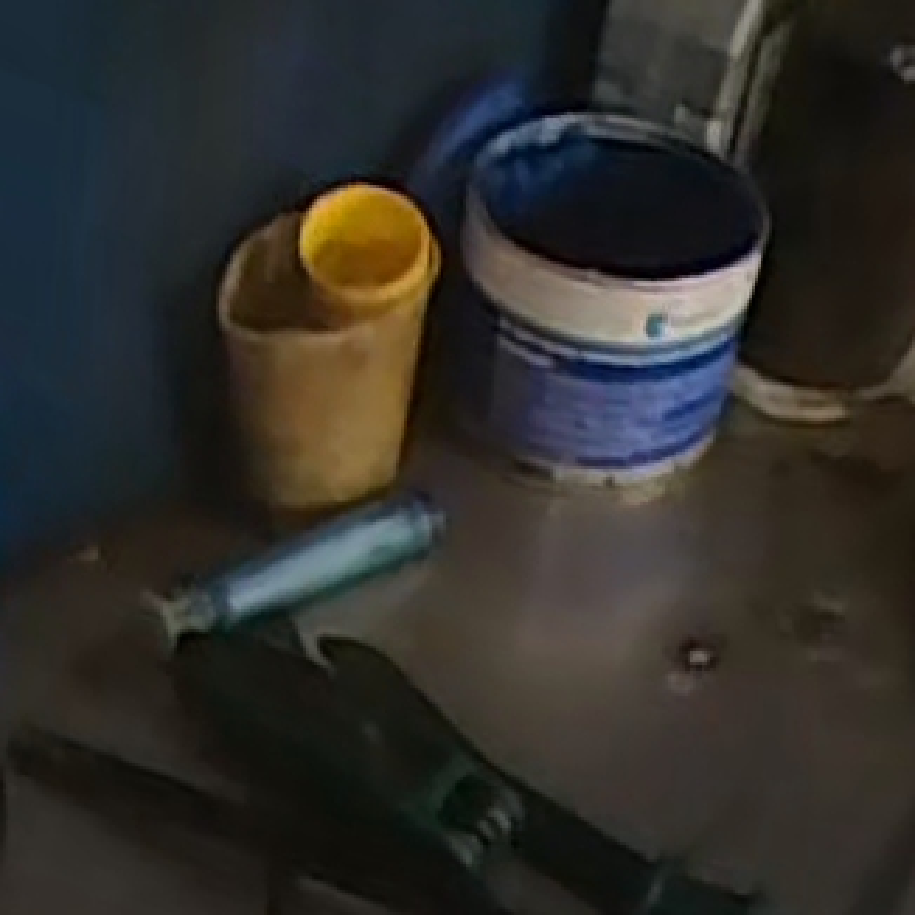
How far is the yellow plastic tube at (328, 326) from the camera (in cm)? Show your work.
Edges: (355, 181), (282, 513)
Real size ≈ 11.0 cm
Size in pixels = sqrt((355 - 282)^2 + (513 - 181)^2) = 340 px
Focal length ≈ 2090 px
Depth = focal length * real size / size in pixels = 2090 * 11.0 / 340 = 67.6 cm
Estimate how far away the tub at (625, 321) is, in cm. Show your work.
Edges: (604, 111), (604, 485)
Real size ≈ 13.2 cm
Size in pixels = 485 - 111 = 374 px
Depth = focal length * real size / size in pixels = 2090 * 13.2 / 374 = 73.8 cm
